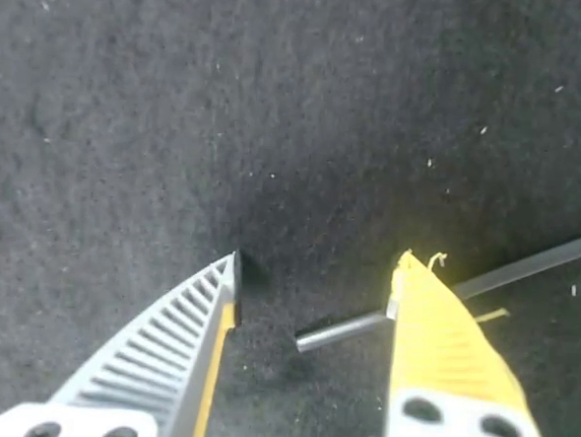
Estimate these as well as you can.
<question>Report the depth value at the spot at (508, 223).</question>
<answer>approx. 12.8 centimetres</answer>
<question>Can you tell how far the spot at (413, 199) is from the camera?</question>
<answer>approx. 12.5 centimetres</answer>
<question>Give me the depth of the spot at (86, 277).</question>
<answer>approx. 13.1 centimetres</answer>
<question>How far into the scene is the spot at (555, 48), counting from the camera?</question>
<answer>approx. 11.4 centimetres</answer>
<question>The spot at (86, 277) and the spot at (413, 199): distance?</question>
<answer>approx. 9.6 centimetres</answer>
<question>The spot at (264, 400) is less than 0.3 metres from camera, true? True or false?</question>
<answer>true</answer>
